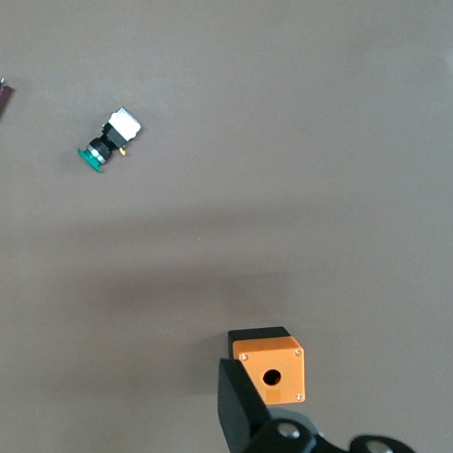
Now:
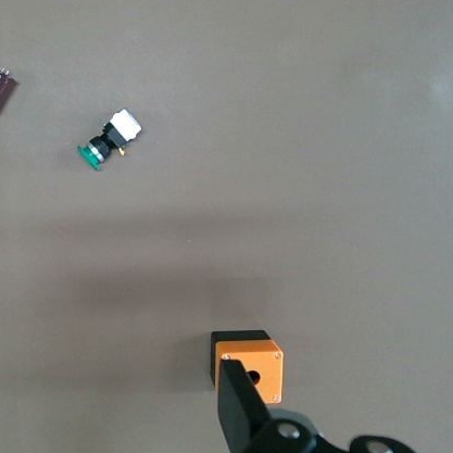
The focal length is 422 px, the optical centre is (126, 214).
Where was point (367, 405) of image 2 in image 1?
[399, 400]
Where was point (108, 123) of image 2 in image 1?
[106, 123]
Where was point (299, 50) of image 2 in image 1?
[300, 33]
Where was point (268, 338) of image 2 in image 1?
[288, 335]
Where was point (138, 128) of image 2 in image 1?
[138, 127]
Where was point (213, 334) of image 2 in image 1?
[230, 333]
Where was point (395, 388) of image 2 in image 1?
[428, 381]
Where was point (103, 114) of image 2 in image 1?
[102, 115]
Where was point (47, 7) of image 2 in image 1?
[38, 10]
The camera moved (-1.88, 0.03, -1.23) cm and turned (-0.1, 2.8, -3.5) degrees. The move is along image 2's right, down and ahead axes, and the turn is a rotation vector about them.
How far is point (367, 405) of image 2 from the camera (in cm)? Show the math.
In image 1: (399, 400)
Lens distortion: small
Without the rotation = (399, 400) rotated by (0.1, -2.8, 3.5) degrees = (359, 409)
Shift in x = 359 − 367 = -8 px, too small to triangulate
Estimated depth ≈ 59.8 cm
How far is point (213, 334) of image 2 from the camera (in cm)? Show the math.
In image 1: (230, 333)
Lens distortion: small
Without the rotation = (230, 333) rotated by (0.1, -2.8, 3.5) degrees = (201, 336)
Shift in x = 201 − 213 = -12 px
Pixels from centre = 201 − 126 = 75 px
Depth = (focal length × move right − pixels from centre × move ahead) / shift = (422 × (-1.88) − 75 × (-1.23)) / (-12) = (-793.36 − (-92.25)) / (-12) = -701.11 / (-12) = 58.4 cm
